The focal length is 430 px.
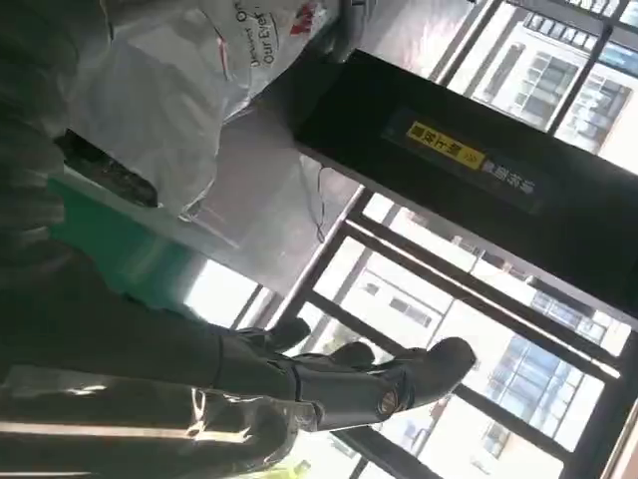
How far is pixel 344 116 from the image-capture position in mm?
501

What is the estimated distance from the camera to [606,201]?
0.40 meters

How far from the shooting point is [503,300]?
223.9cm

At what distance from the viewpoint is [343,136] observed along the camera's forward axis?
1.622 feet

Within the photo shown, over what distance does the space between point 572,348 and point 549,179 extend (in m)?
2.08

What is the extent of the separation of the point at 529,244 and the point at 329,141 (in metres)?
0.25

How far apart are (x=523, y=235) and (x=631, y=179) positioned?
11.9 centimetres

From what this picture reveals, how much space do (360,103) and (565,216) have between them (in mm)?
256

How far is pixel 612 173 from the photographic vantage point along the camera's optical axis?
1.338 feet

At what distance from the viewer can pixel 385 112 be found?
0.49 meters

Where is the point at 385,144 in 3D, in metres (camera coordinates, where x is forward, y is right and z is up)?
(0.480, 0.075, 0.107)

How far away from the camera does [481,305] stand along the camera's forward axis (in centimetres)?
228.6

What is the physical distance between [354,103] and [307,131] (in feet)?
0.21

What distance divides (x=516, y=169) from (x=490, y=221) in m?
0.06

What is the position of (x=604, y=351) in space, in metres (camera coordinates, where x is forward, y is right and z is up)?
(2.039, 1.443, -0.568)

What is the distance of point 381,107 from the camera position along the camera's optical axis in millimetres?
492

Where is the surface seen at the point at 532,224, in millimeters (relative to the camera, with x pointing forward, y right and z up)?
(420, 217, 16)

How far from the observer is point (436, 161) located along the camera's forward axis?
0.46m
